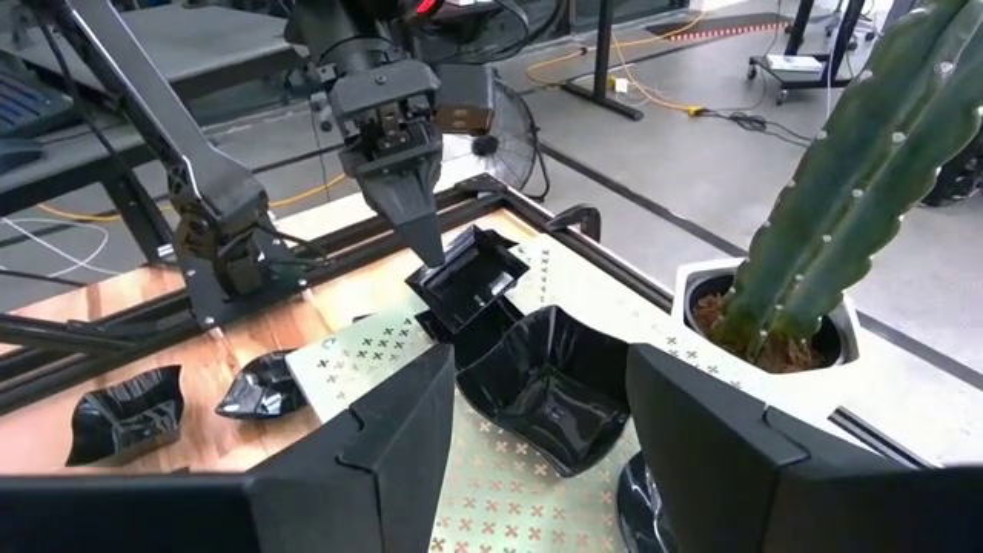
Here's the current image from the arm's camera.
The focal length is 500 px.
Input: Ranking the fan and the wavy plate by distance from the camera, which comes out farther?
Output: the fan
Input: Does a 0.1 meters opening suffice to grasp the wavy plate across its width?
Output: yes
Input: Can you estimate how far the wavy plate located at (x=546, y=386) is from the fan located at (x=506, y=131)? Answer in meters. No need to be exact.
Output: 1.9 meters
